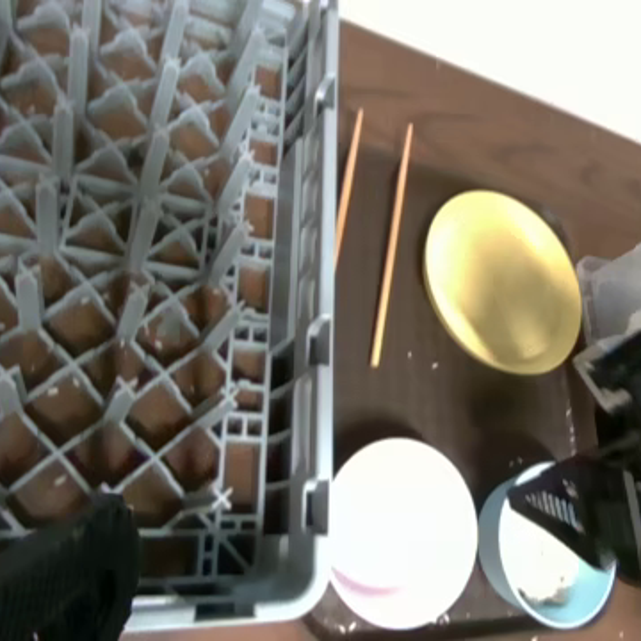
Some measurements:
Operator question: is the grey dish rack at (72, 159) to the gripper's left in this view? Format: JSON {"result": true}
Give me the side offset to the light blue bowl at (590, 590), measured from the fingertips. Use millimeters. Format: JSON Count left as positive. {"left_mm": -168}
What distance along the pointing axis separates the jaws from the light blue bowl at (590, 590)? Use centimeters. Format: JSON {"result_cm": 25.3}
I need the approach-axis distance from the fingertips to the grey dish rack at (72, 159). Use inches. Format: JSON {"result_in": 12.4}
